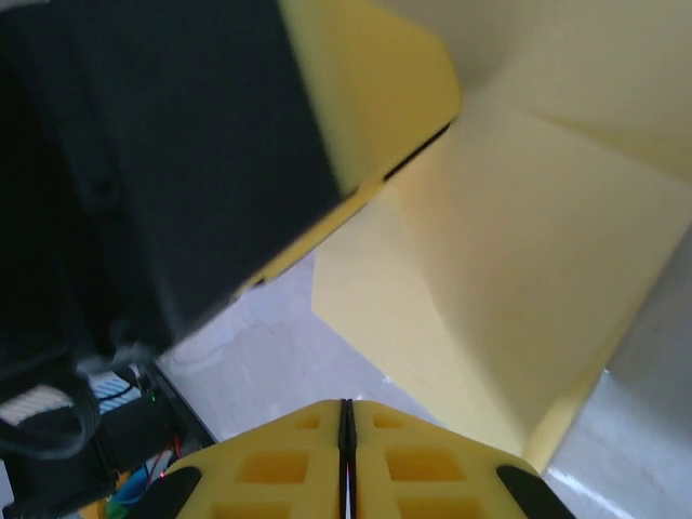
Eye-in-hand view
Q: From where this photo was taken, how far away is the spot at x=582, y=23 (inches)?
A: 3.0 in.
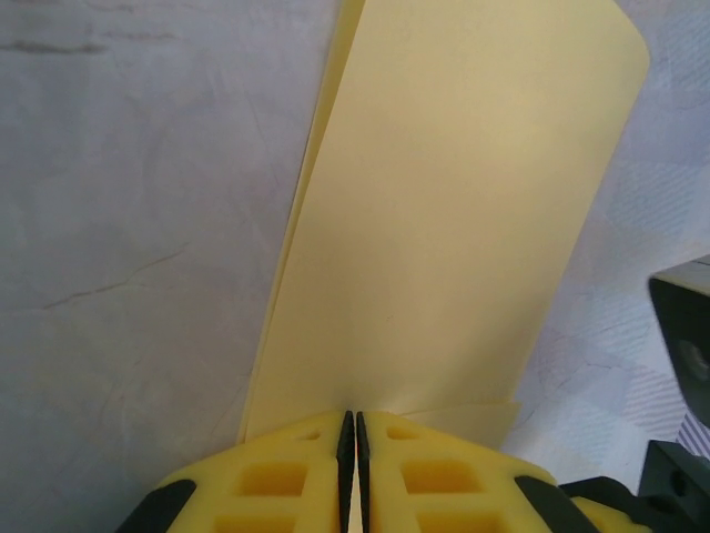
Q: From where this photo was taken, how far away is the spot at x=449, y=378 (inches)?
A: 4.4 in.
